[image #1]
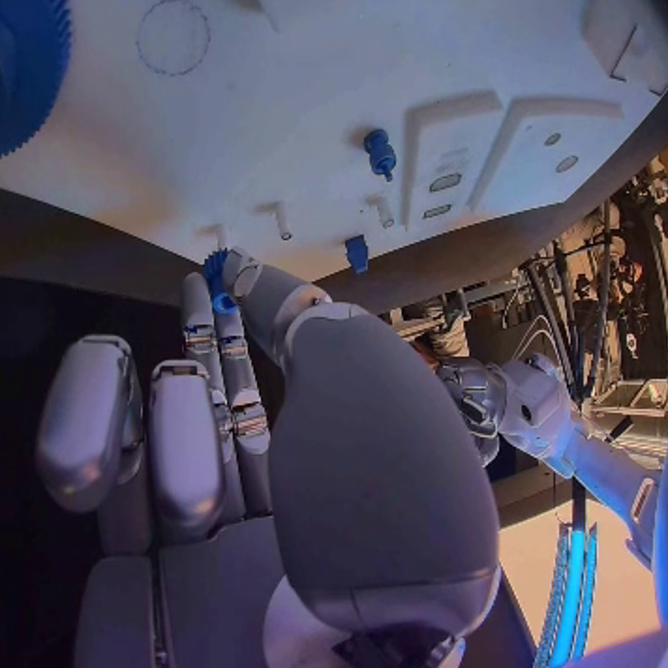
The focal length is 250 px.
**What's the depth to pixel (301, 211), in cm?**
16 centimetres.

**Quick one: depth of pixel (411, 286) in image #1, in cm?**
46 centimetres.

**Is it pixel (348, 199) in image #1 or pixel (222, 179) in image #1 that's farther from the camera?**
Pixel (348, 199) in image #1.

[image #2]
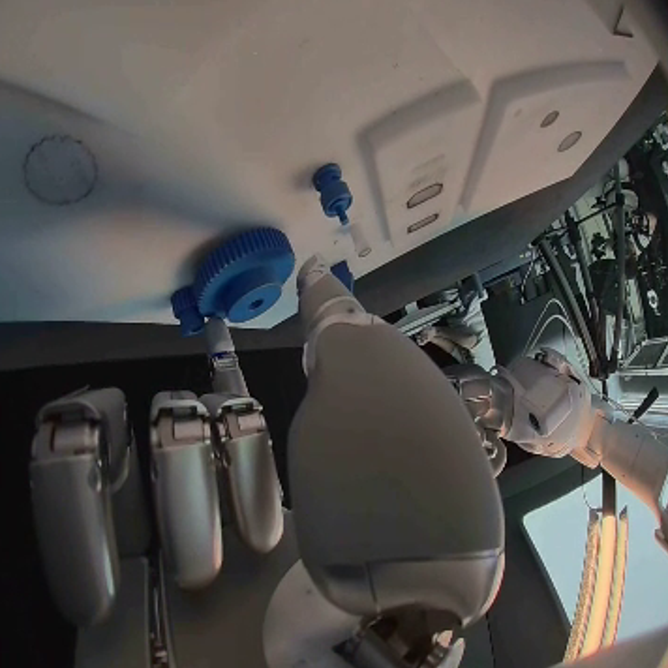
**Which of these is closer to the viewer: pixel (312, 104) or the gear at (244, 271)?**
Pixel (312, 104).

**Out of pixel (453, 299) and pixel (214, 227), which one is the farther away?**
Pixel (453, 299).

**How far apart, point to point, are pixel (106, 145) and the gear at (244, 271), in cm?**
8 centimetres.

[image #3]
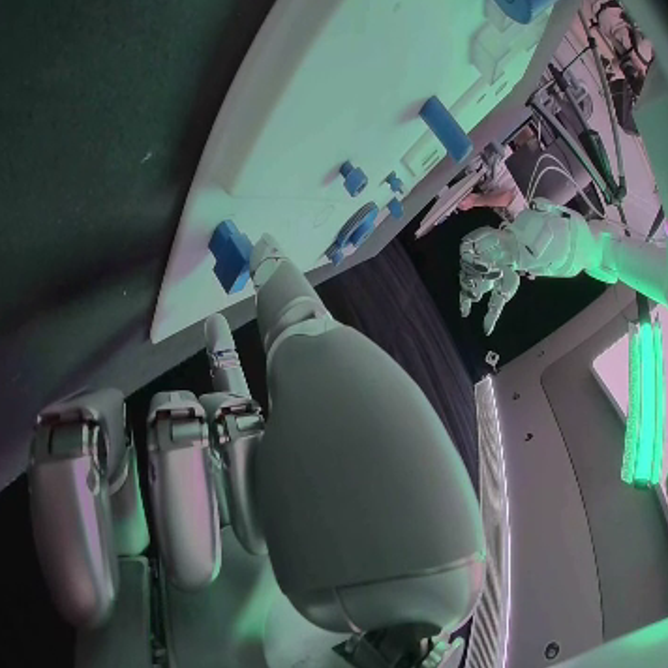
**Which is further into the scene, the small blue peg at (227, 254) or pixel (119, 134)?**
The small blue peg at (227, 254).

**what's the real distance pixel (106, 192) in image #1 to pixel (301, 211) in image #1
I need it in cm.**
12 centimetres.

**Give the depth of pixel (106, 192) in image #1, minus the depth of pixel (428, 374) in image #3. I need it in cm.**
-157 centimetres.

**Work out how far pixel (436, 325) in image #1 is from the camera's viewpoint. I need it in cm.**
163 centimetres.

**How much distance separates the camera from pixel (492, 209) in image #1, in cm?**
22 centimetres.

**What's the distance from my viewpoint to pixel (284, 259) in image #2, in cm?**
13 centimetres.

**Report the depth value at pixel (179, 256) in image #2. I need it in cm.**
10 centimetres.

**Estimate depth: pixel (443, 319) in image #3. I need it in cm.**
284 centimetres.

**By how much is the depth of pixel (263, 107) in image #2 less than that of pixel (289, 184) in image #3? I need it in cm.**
6 centimetres.

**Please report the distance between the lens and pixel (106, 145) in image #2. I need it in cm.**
4 centimetres.

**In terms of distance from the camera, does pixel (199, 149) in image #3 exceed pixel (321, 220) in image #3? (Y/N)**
N.

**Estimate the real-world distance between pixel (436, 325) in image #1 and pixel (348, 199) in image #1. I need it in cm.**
161 centimetres.

